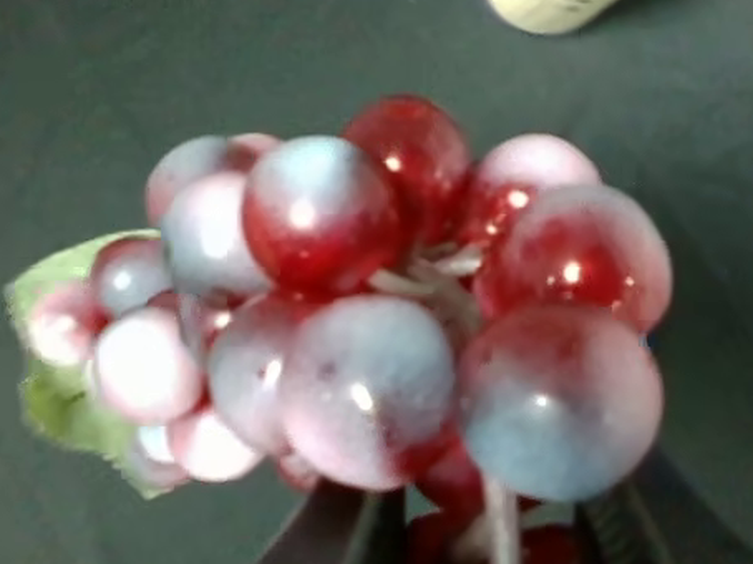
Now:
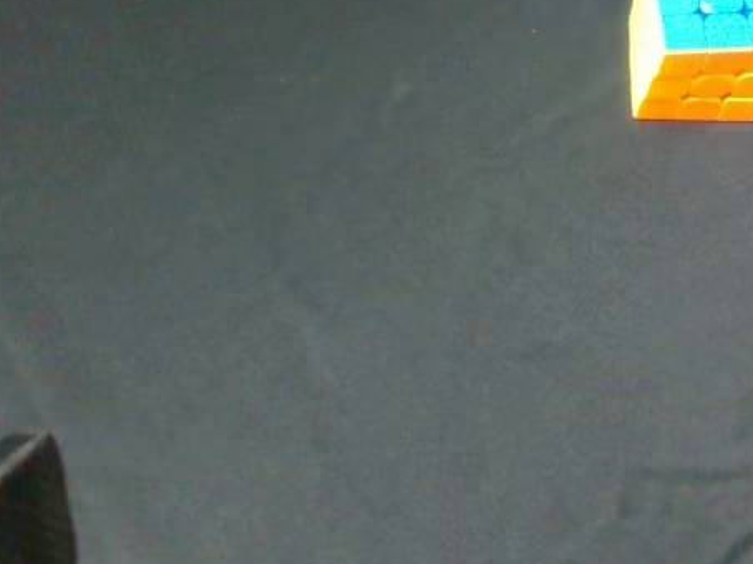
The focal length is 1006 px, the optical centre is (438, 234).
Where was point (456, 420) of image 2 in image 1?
out of view
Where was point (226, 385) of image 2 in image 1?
out of view
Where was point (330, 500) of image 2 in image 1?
out of view
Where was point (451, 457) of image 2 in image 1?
out of view
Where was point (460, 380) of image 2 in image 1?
out of view
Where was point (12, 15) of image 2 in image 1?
out of view
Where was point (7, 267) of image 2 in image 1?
out of view
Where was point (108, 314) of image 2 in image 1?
out of view
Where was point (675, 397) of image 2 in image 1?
out of view
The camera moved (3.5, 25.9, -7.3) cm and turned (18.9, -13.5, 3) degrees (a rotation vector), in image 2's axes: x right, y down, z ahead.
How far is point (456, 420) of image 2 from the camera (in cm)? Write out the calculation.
In image 1: out of view, so can't triangulate
Depth by eye ≈ 41.0 cm
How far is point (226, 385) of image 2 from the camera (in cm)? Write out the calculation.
In image 1: out of view, so can't triangulate
Depth by eye ≈ 41.7 cm
